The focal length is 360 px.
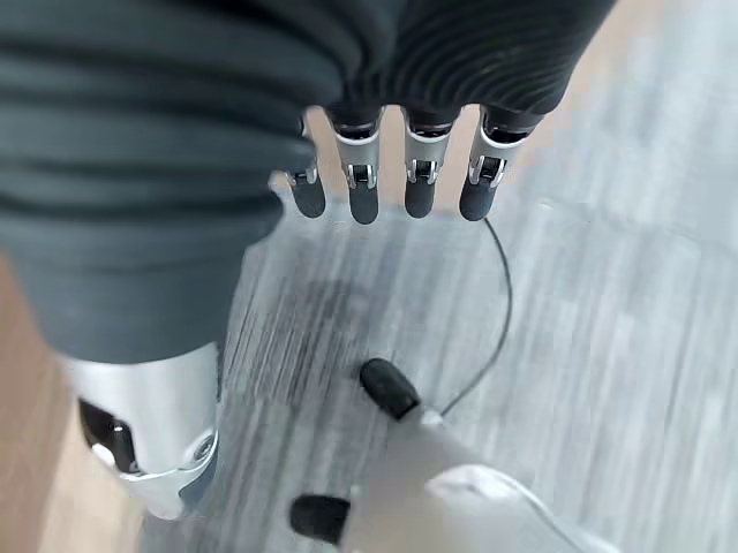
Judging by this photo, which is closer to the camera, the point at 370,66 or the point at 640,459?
the point at 370,66

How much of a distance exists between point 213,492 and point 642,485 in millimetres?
723

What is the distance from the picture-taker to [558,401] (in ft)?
2.024

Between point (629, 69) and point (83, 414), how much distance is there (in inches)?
36.76

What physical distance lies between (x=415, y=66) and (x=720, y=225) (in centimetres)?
87.8

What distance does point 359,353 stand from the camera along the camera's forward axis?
0.622 metres

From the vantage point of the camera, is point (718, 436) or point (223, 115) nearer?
point (223, 115)

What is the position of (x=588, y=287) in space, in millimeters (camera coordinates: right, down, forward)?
(416, -12, 634)

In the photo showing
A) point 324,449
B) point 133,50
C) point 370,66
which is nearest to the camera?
point 133,50

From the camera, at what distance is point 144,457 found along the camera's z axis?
69 mm

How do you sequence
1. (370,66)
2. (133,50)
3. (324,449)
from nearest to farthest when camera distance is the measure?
(133,50)
(370,66)
(324,449)

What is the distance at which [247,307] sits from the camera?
629 millimetres

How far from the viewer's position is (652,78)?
0.663 m

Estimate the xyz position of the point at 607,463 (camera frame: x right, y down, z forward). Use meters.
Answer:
(0.433, 0.287, 0.610)

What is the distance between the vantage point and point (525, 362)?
62.2 centimetres

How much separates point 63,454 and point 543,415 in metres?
0.772

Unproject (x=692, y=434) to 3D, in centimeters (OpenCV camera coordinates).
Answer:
(58.9, 24.4, 61.6)

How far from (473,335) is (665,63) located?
2.080 feet

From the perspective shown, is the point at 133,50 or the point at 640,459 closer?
the point at 133,50

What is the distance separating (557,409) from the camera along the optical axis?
2.021ft

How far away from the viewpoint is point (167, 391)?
6.3cm

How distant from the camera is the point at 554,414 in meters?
0.615

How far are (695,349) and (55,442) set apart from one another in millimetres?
1071
